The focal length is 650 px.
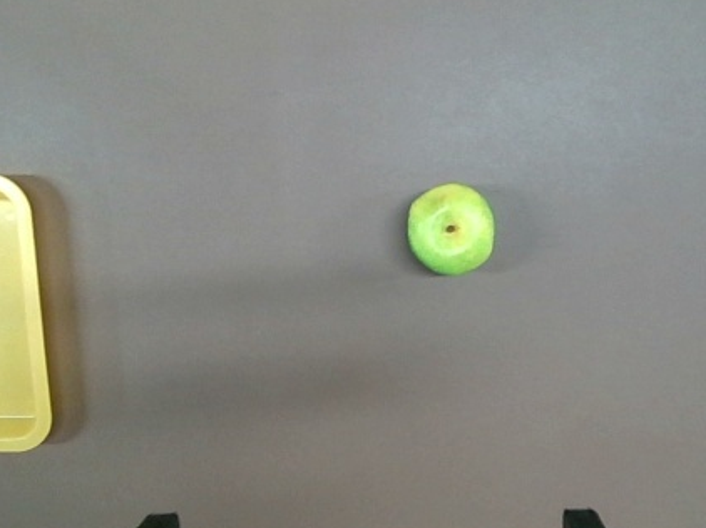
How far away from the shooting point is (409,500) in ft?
2.10

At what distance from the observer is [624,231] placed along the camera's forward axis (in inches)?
22.83

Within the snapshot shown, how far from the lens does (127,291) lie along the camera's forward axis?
0.64m

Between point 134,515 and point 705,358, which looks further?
point 134,515

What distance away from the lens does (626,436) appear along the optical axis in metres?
0.60

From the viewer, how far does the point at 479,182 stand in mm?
590

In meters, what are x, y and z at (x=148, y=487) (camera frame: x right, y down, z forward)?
(-0.207, 0.227, 0.668)

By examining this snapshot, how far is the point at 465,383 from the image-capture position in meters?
0.62

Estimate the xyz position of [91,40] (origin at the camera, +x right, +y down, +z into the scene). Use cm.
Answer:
(-23.5, -20.1, 61.5)

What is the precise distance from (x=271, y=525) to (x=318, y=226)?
310 millimetres

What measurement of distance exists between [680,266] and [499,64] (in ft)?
0.82

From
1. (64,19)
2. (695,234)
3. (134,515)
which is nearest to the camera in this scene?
(695,234)

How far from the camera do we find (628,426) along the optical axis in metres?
0.60

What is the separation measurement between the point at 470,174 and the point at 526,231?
0.07 m

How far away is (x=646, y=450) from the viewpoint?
0.60 meters

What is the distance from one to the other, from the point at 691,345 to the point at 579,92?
0.856 ft

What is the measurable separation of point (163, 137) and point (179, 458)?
12.39 inches

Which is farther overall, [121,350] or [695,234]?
[121,350]

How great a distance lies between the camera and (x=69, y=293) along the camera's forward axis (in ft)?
2.13

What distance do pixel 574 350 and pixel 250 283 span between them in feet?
1.04

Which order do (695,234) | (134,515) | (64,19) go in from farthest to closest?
(134,515), (64,19), (695,234)

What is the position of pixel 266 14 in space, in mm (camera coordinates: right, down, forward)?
(-75, -222, 593)
